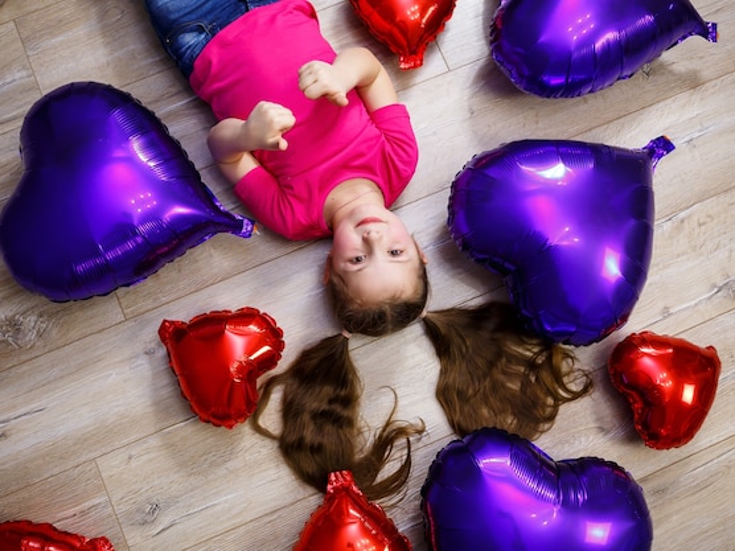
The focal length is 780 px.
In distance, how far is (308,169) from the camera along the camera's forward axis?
1.32 metres

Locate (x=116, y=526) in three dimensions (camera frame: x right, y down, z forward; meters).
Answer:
(-0.43, 0.43, 1.33)

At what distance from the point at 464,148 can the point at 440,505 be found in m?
0.64

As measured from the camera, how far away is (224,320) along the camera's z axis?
130cm

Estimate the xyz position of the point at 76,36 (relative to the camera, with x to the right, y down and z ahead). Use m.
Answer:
(-0.53, -0.44, 1.41)

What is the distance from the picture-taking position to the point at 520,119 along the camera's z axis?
4.82 ft

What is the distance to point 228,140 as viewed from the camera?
129cm

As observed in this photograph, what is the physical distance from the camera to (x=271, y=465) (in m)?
1.36

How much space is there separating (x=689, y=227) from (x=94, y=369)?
3.67 feet

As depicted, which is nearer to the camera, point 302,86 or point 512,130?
point 302,86

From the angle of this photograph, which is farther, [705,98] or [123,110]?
[705,98]

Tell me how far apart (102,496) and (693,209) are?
1.19 m

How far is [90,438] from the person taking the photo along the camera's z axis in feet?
4.41

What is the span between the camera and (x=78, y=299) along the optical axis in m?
1.28

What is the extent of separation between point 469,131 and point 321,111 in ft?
1.00

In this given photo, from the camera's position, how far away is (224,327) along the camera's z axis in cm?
129

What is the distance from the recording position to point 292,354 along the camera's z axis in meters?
1.39

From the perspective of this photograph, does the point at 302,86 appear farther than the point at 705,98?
No

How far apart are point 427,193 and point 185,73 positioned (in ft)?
1.58

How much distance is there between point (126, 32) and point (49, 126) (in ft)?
0.96

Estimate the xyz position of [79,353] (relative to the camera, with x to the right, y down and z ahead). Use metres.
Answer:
(-0.51, 0.14, 1.36)
